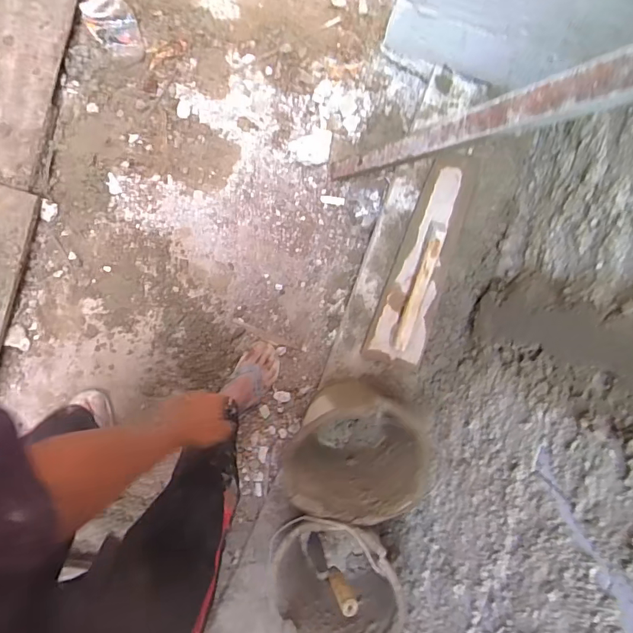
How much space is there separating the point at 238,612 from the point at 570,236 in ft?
3.779

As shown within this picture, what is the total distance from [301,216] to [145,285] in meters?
0.416

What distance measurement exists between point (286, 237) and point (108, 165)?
449 mm

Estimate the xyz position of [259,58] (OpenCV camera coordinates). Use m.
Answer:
(-0.135, -0.614, 0.991)

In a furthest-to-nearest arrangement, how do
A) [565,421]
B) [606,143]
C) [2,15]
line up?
1. [2,15]
2. [606,143]
3. [565,421]

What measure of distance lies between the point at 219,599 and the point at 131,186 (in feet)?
3.457

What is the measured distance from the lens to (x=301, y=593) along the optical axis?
3.500ft

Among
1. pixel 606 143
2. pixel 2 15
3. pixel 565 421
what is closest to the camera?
pixel 565 421

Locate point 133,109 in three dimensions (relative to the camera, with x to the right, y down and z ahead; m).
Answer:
(-0.428, -0.489, 0.992)

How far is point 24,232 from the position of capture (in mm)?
956

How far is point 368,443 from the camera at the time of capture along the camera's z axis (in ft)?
3.589

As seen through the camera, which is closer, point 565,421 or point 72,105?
point 565,421

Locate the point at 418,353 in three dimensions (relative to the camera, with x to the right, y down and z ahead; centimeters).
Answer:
(24.8, 8.4, 108.0)

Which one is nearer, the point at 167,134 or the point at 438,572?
the point at 438,572

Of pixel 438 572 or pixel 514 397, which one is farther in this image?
pixel 438 572

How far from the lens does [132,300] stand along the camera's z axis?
1079 mm

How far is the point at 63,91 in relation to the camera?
0.958m

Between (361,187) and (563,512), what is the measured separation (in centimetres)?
75.6

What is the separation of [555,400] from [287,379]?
0.633 metres

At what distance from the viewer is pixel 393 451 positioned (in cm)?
106.4

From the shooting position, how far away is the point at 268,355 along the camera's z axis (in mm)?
1128

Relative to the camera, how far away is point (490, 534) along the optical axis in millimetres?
782

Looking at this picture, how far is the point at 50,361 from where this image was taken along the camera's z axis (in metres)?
1.093
